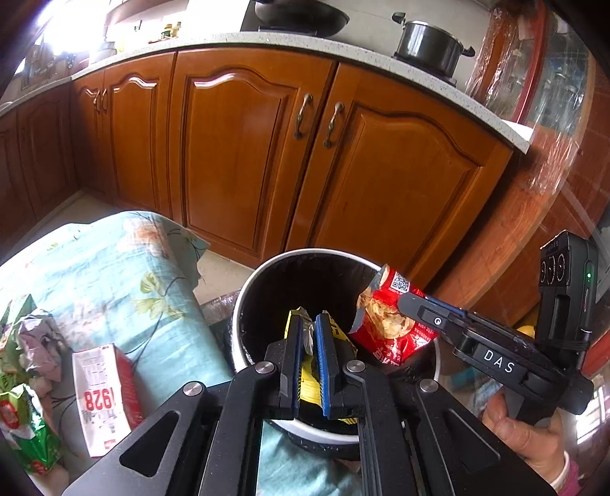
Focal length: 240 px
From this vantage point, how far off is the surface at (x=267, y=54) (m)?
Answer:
0.347 meters
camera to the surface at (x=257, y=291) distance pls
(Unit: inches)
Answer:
7.7 inches
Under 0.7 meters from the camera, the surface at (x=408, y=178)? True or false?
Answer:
true
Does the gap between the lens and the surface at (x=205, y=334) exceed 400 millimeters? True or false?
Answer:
false
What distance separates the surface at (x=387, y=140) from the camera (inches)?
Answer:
15.5 inches
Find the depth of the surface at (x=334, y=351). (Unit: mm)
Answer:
85 millimeters
